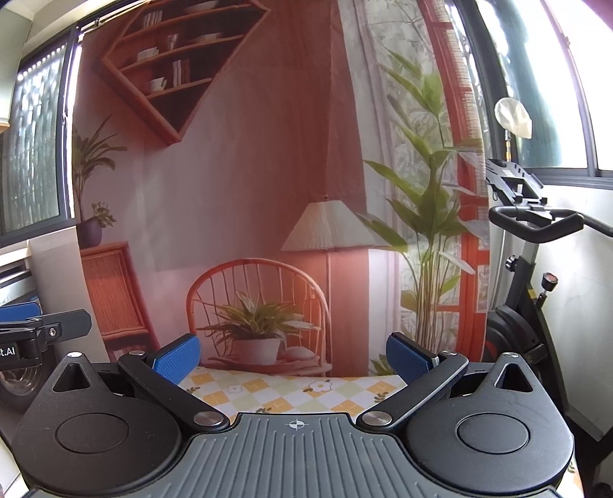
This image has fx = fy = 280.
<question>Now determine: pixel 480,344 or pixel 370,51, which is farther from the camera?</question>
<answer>pixel 480,344</answer>
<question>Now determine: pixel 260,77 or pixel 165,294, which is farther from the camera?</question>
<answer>pixel 165,294</answer>
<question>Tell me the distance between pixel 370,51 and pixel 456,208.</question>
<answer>49.8 cm</answer>
